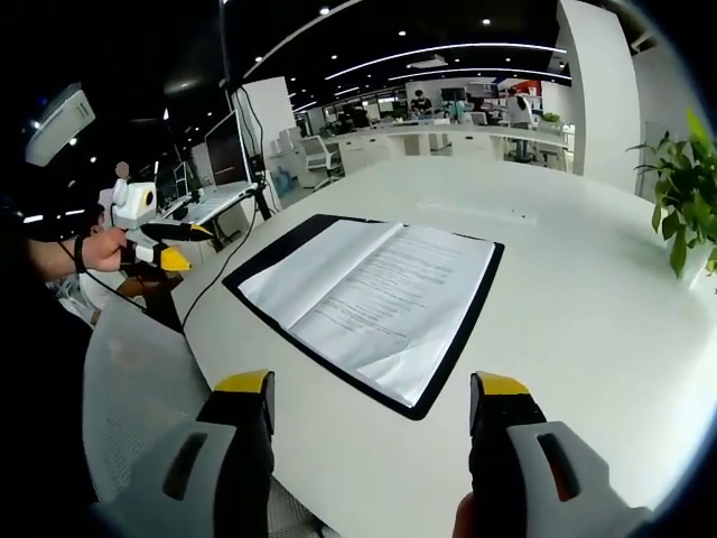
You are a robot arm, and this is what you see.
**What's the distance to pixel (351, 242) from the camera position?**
454 millimetres

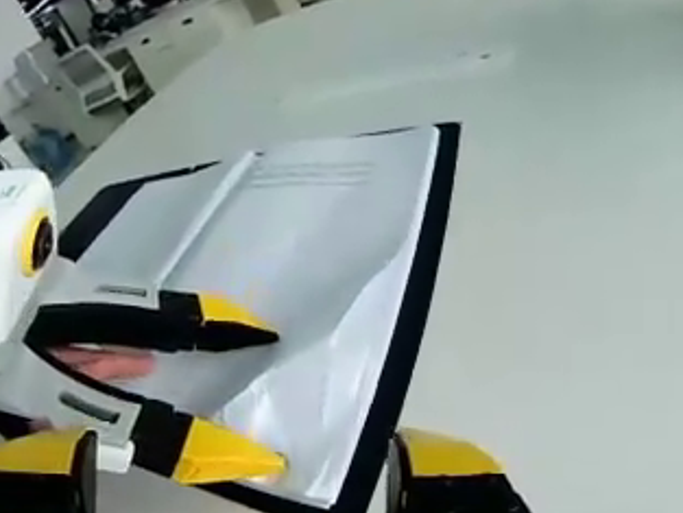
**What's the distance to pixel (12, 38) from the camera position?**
3266 millimetres

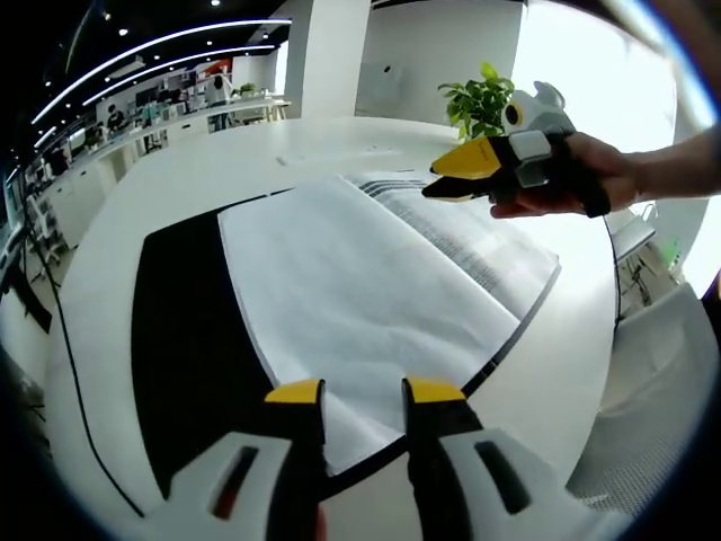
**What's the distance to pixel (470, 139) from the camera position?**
681 millimetres

